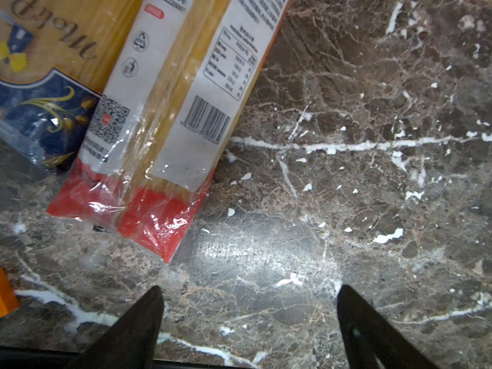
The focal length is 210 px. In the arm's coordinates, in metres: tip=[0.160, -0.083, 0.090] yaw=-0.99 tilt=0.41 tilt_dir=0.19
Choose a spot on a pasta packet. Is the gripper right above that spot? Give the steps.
Pasta packet: pixel (40, 50)
Going straight down, the gripper lands at: (233, 233)
Gap right in the image ≈ -0.110 m
Gap up in the image ≈ 0.117 m
Image right, in the arm's axes = (cos(yaw), sin(yaw)) = (cos(-0.99), sin(-0.99)) = (0.549, -0.836)
Image up, in the arm's axes = (-sin(yaw), cos(yaw)) = (0.836, 0.549)
Move = gap right × image right + gap up × image up = -0.110 × (0.549, -0.836) + 0.117 × (0.836, 0.549) = (0.037, 0.156) m
Target = tip + move = (0.160, -0.083) + (0.037, 0.156) = (0.197, 0.073) m
Distance to move = √(0.037² + 0.156²) = 0.160 m
Lined up (within 0.02 m)? 0.160 ≥ 0.02, so no
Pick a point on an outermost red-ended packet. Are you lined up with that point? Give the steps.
Outermost red-ended packet: pixel (191, 60)
Going straight down, the gripper lands at: (233, 233)
Gap right in the image ≈ -0.027 m
Gap up in the image ≈ 0.112 m
Image right, in the arm's axes = (cos(yaw), sin(yaw)) = (cos(-0.99), sin(-0.99)) = (0.549, -0.836)
Image up, in the arm's axes = (-sin(yaw), cos(yaw)) = (0.836, 0.549)
Move = gap right × image right + gap up × image up = -0.027 × (0.549, -0.836) + 0.112 × (0.836, 0.549) = (0.079, 0.084) m
Target = tip + move = (0.160, -0.083) + (0.079, 0.084) = (0.239, 0.001) m
Distance to move = √(0.079² + 0.084²) = 0.115 m
Lined up (within 0.02 m)? 0.115 ≥ 0.02, so no
